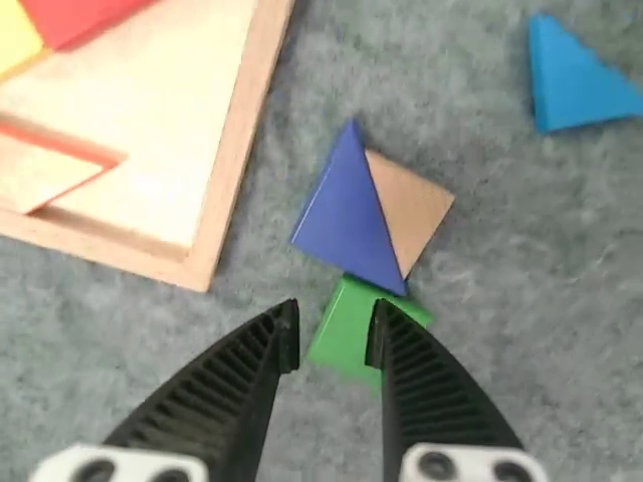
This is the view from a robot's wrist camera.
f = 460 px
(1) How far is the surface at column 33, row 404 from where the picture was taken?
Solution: The surface at column 33, row 404 sits about 18.8 centimetres away.
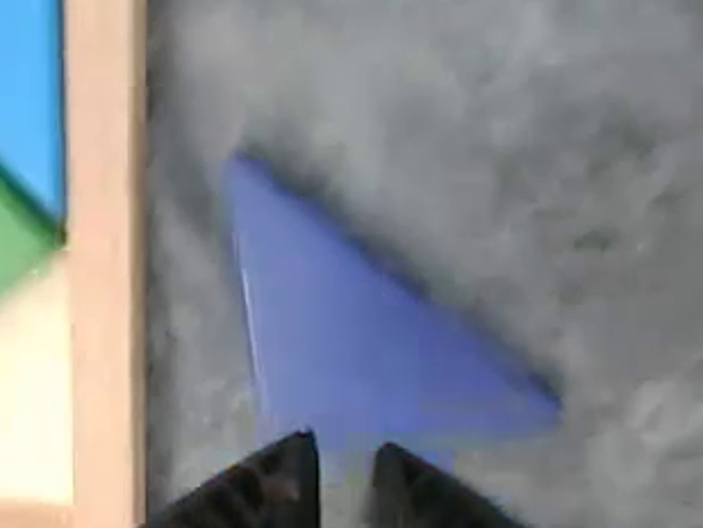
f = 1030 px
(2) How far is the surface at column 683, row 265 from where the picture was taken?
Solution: The surface at column 683, row 265 sits about 16.3 centimetres away.
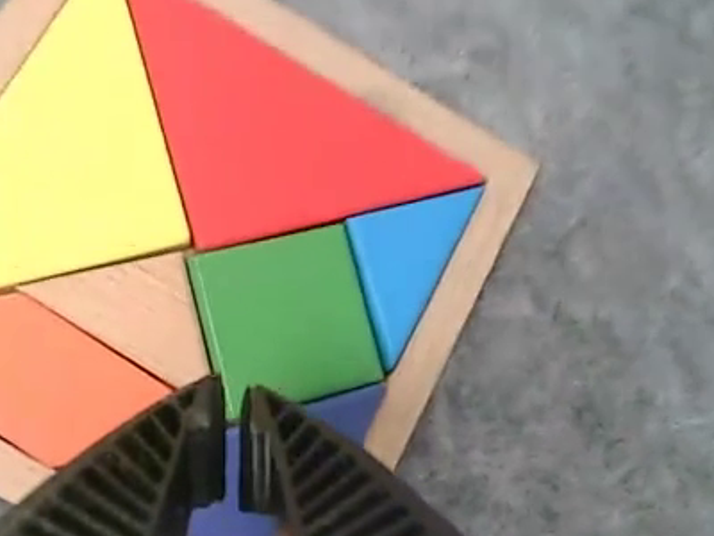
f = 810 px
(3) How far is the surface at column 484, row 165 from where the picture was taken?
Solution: The surface at column 484, row 165 sits about 19.5 centimetres away.
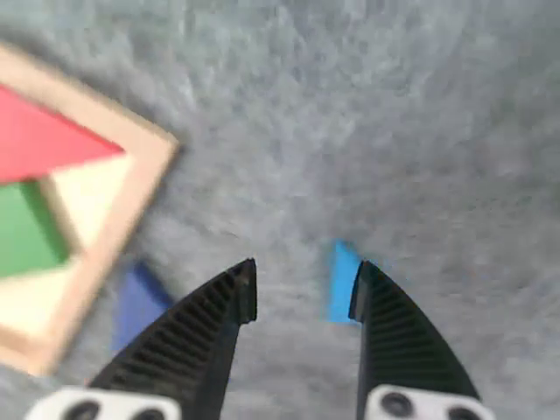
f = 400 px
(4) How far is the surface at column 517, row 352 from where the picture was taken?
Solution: The surface at column 517, row 352 sits about 18.2 centimetres away.
